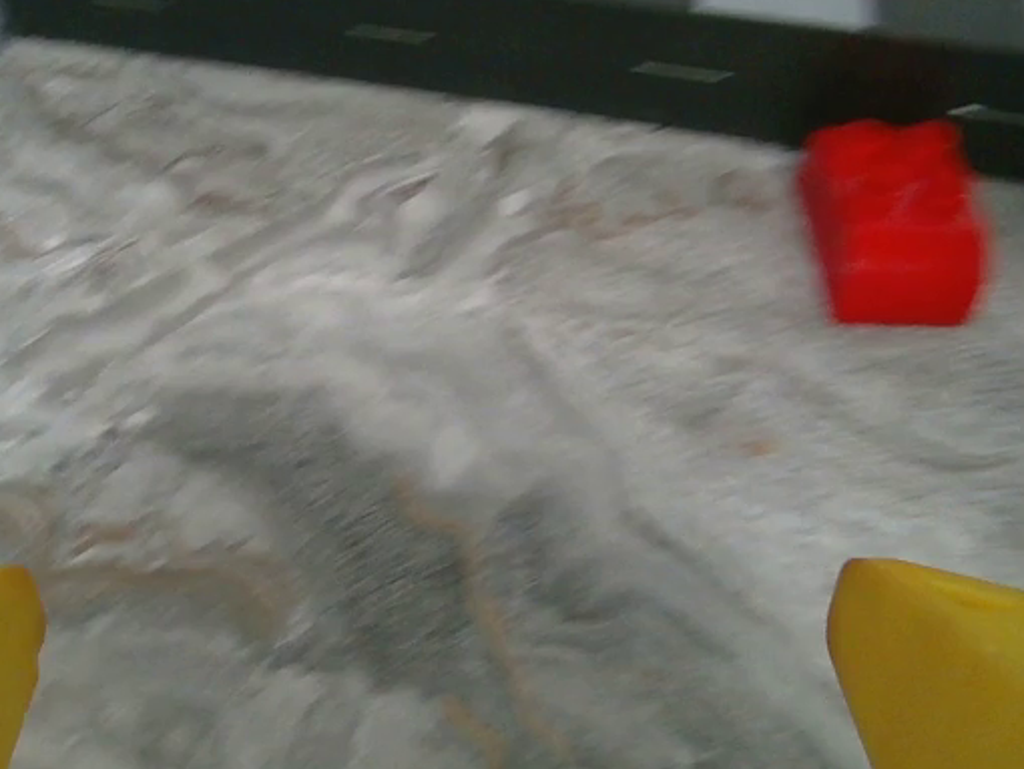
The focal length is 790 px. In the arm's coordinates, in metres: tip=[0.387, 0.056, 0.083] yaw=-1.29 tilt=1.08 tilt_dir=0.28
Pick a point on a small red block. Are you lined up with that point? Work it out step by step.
Small red block: pixel (892, 221)
Going straight down, the gripper lands at: (435, 708)
Gap right in the image ≈ 0.108 m
Gap up in the image ≈ 0.099 m
Image right, in the arm's axes = (cos(yaw), sin(yaw)) = (cos(-1.29), sin(-1.29)) = (0.277, -0.961)
Image up, in the arm's axes = (-sin(yaw), cos(yaw)) = (0.961, 0.277)
Move = gap right × image right + gap up × image up = 0.108 × (0.277, -0.961) + 0.099 × (0.961, 0.277) = (0.125, -0.076) m
New position = tip + move = (0.387, 0.056) + (0.125, -0.076) = (0.512, -0.020) m
Length of the move = √(0.125² + (-0.076)²) = 0.146 m
Lined up (within 0.02 m)? 0.146 ≥ 0.02, so no
